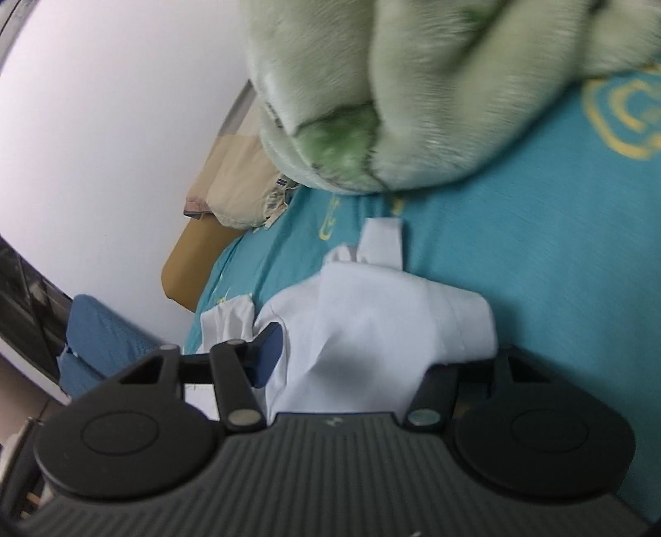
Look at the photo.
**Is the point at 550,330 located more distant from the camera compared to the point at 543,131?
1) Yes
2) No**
2

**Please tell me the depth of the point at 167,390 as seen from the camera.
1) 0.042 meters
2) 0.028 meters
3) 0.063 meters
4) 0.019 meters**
3

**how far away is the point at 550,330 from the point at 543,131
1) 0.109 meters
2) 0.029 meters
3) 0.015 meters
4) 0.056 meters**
1

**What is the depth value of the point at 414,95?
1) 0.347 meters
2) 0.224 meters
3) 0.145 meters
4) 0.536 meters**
3

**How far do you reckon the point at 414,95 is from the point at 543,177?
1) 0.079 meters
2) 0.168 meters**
1

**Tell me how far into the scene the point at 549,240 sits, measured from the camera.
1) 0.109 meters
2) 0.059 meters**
1

